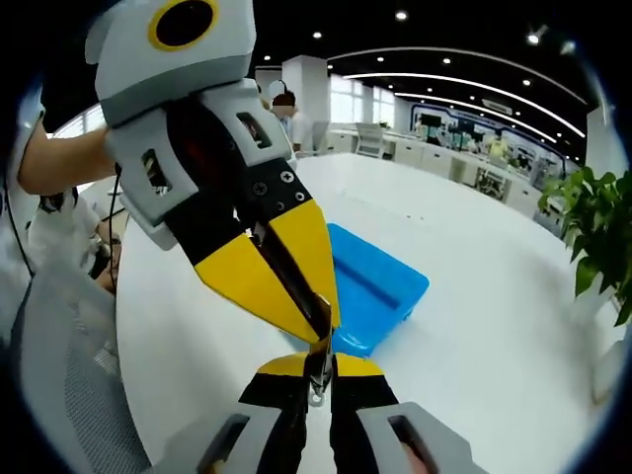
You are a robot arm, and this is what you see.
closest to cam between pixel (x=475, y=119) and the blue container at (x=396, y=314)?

The blue container at (x=396, y=314) is closer to the camera.

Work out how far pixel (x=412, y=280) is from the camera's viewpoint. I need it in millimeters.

About 223 millimeters.

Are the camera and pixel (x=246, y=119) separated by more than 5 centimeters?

yep

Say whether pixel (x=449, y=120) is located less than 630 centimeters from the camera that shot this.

yep

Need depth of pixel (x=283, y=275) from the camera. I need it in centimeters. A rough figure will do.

8 centimeters, roughly.

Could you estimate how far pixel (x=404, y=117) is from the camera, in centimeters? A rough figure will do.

The camera is 487 centimeters from pixel (x=404, y=117).

